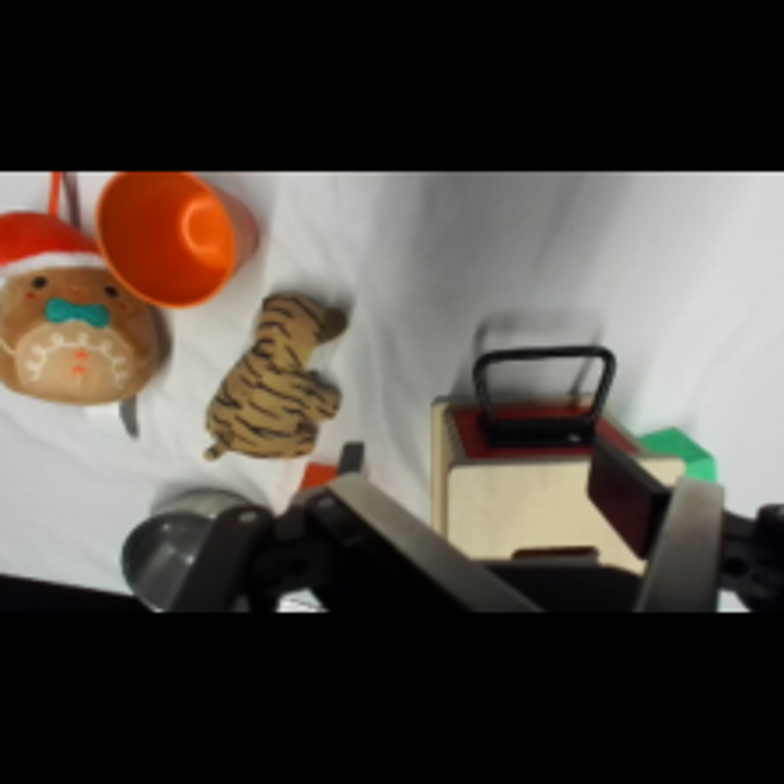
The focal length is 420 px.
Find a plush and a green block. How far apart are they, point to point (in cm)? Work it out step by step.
Plush: at (271, 407), depth ≈ 29.9 cm
Green block: at (698, 460), depth ≈ 33.6 cm
Offset in the image plane ≈ 33.1 cm
Depth offset = 33.6 - 29.9 = 3.7 cm
Distance = √(offset in the image plane² + depth offset²) = √(33.1² + 3.7²) = 33.3 cm
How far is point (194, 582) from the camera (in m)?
0.081
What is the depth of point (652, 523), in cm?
11.5
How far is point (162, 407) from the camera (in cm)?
36.8
